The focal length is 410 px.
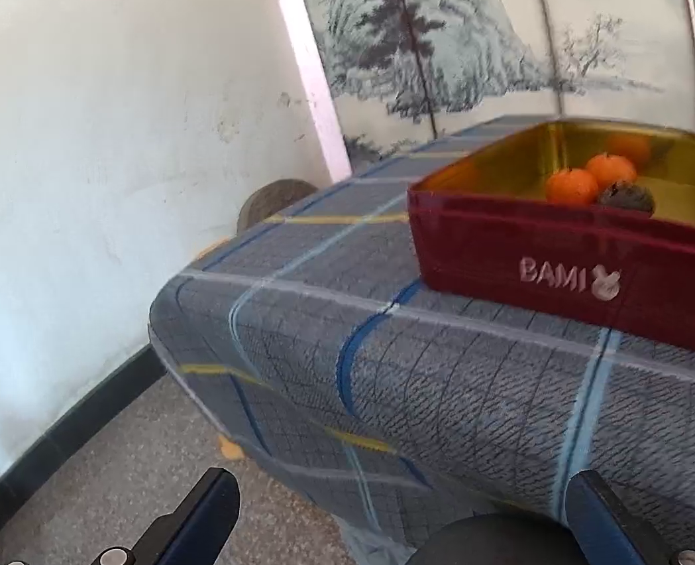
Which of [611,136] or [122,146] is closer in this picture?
[611,136]

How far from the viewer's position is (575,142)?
31.4 centimetres

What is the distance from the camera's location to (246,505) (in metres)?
0.84

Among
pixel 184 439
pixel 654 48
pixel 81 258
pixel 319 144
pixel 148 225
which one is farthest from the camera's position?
pixel 319 144

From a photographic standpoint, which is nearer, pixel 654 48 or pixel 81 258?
pixel 654 48

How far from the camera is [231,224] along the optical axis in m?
1.61

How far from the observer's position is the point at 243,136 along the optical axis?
1578mm

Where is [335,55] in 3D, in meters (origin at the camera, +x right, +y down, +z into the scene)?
(-0.079, -0.976, 1.555)

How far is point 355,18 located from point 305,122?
0.54 metres

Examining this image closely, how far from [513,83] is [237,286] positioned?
1.25m

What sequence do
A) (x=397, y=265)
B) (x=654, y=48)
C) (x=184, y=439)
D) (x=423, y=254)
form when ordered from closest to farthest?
(x=423, y=254) < (x=397, y=265) < (x=654, y=48) < (x=184, y=439)

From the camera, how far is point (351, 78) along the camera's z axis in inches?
61.88

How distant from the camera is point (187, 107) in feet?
4.55

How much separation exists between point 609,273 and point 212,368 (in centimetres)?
32.8

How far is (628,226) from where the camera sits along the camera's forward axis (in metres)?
0.12

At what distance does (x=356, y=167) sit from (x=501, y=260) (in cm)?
174.3

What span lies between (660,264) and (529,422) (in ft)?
0.25

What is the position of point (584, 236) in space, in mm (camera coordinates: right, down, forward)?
(86, -20, 133)

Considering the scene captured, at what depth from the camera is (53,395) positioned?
1186 millimetres

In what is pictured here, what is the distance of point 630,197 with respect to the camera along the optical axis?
0.20m

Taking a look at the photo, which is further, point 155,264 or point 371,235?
point 155,264

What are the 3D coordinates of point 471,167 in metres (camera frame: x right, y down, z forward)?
(0.074, -0.073, 0.239)

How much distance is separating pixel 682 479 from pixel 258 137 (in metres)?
1.76
